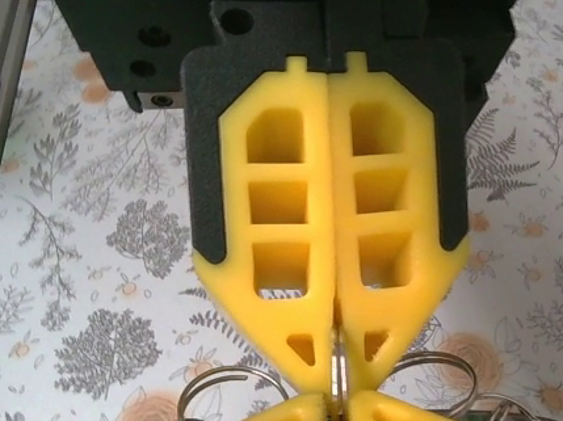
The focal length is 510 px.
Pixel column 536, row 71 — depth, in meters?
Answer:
approx. 0.505 m
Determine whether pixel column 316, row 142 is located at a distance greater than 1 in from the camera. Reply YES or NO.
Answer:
YES
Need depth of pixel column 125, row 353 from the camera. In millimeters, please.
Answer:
approx. 327 mm
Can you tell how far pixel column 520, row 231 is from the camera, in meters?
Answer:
approx. 0.376 m
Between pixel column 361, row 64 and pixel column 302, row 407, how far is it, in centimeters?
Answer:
approx. 6.0 cm
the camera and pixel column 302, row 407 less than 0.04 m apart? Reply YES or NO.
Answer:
NO
